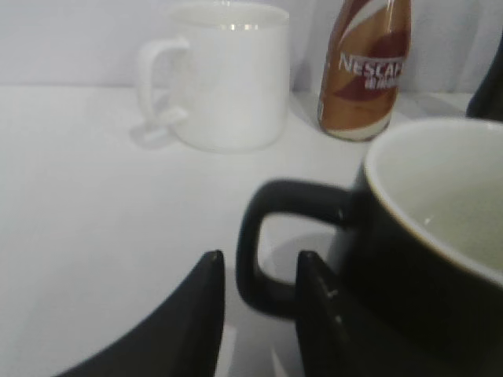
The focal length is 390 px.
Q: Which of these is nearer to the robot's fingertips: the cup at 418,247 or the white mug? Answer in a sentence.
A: Measured against the cup at 418,247 and the white mug, the gripper tips sit closer to the cup.
